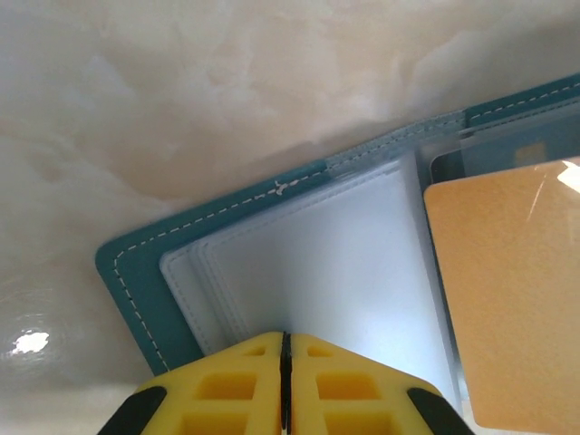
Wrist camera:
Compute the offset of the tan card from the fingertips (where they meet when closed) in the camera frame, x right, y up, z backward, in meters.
(0.054, 0.033, 0.007)
